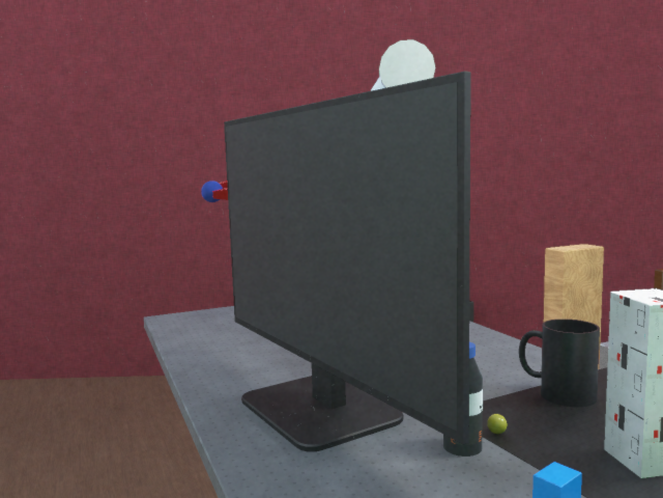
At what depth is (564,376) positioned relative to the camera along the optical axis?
844 millimetres

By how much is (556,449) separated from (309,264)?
403 mm

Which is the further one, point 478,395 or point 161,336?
point 161,336

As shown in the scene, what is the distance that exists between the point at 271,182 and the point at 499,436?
494 millimetres

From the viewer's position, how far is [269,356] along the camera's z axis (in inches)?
43.89

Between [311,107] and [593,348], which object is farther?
[593,348]

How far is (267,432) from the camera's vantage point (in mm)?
796

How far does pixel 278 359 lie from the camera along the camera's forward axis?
3.594 feet

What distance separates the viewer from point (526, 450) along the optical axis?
0.722 m

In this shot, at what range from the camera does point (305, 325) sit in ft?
2.830

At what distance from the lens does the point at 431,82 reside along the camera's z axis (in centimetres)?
58.3

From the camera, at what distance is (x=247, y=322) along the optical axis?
41.36 inches

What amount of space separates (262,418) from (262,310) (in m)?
0.210

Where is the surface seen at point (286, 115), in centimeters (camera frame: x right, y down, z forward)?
(-6.6, -19.5, 84.7)

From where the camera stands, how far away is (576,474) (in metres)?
0.588

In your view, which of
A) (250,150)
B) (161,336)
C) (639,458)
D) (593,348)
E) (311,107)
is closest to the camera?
(639,458)

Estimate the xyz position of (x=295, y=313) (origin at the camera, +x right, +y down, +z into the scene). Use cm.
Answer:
(-5.5, 9.9, 88.5)

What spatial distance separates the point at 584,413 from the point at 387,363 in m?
0.334

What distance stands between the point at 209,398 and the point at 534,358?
1.910 ft

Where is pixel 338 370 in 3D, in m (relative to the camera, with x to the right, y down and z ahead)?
(0.009, 0.167, 0.795)

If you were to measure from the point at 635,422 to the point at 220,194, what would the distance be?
31.33 inches

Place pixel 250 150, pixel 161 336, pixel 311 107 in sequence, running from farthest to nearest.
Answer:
pixel 161 336 > pixel 250 150 > pixel 311 107
